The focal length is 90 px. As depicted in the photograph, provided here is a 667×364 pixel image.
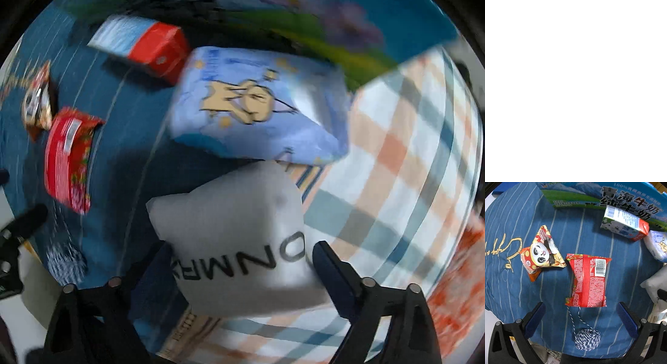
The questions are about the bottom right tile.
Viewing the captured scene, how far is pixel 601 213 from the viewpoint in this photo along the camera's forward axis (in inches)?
5.47

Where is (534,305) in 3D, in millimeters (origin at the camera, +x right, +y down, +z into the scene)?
(-93, 70, 168)

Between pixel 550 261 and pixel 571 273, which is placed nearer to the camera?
pixel 550 261

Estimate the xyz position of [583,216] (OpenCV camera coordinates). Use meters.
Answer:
(0.013, -0.112, 0.145)

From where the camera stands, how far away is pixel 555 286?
159 millimetres

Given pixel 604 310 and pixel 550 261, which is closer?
pixel 550 261

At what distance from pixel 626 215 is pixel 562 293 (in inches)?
7.04

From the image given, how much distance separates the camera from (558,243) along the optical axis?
15.4 centimetres

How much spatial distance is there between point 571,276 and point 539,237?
8.5cm

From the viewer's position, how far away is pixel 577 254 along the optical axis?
0.480ft

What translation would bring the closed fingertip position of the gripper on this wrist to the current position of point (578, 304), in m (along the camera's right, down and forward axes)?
(-0.003, 0.011, 0.010)

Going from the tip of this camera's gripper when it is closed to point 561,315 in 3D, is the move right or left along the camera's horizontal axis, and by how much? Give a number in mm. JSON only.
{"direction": "left", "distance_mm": 38}

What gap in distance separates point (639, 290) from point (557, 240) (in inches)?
7.52

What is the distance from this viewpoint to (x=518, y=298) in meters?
0.176

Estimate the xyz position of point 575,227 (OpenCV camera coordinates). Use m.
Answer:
(-0.002, -0.088, 0.148)

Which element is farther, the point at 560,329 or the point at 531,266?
the point at 560,329

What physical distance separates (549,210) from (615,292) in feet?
0.745

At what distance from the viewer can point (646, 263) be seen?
0.133 meters

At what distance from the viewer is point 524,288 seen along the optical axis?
0.171 meters

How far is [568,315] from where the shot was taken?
0.160 meters

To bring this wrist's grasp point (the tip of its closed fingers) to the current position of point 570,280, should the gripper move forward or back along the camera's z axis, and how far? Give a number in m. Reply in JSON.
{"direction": "forward", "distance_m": 0.026}

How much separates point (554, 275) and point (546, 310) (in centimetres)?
8.0

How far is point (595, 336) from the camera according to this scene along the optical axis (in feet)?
0.457

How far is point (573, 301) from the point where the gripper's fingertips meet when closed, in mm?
20

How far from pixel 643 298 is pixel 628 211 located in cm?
18.4
